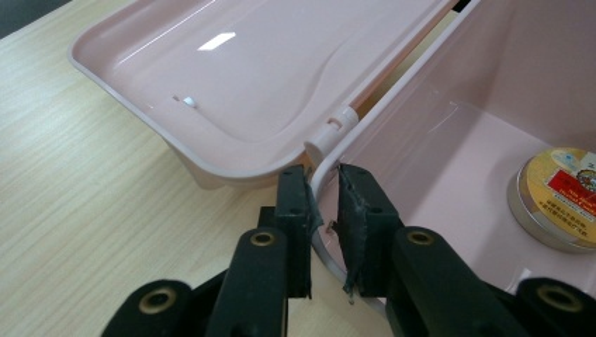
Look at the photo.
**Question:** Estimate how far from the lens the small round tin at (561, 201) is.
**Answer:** 8.3 inches

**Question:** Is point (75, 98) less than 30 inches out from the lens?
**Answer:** Yes

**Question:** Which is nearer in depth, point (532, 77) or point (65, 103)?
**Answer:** Point (532, 77)

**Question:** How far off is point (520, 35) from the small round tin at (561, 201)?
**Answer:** 4.6 inches

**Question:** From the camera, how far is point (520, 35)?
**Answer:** 8.0 inches

